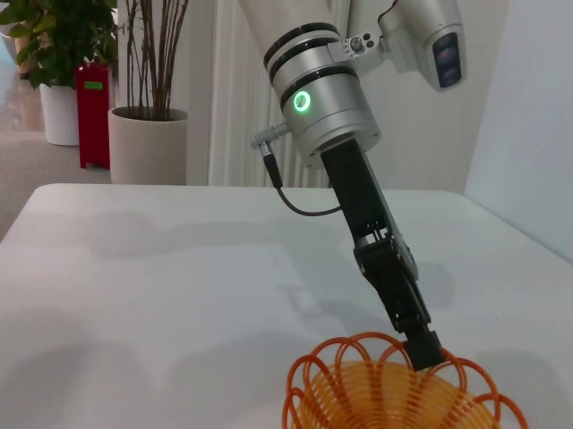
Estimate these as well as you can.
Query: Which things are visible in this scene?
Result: Robot arm, black gripper, woven basket, white table, planters, red object
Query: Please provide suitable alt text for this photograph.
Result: A silver robot arm with a black gripper reaches down to an orange woven basket on a white table.
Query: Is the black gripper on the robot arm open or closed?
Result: The black gripper appears to be closed.
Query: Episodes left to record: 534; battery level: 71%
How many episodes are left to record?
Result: There are 534 episodes left to record.
Query: Which of the spot at (94, 124) and the basket at (394, 393) is the camera farther from?
Result: The spot at (94, 124).
